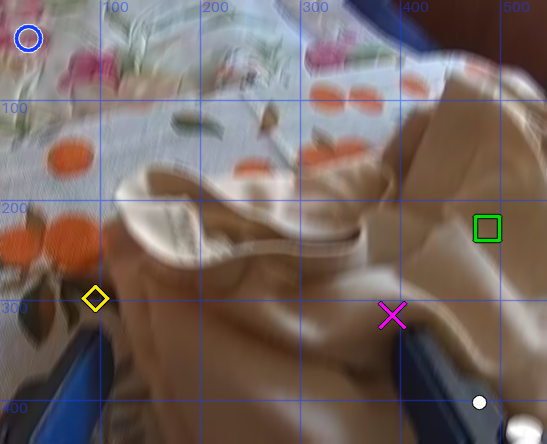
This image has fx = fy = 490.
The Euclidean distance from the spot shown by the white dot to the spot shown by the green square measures 7.3 cm.
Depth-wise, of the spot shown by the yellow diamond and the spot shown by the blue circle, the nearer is the spot shown by the yellow diamond.
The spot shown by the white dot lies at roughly 8.6 cm from the camera.
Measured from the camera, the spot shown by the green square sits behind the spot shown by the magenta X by 2.9 cm.
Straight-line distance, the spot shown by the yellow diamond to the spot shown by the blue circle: 69.4 cm.
